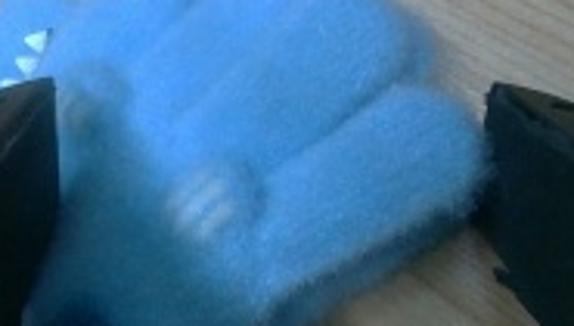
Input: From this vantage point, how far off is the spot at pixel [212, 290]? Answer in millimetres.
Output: roughly 79 mm
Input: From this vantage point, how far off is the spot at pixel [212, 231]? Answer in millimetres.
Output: roughly 80 mm
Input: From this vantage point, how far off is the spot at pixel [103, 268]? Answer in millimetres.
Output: roughly 82 mm
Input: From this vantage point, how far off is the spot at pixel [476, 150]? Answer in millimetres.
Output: roughly 88 mm
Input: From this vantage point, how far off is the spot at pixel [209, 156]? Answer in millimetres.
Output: roughly 84 mm
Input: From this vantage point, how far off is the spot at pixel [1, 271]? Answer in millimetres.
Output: roughly 71 mm
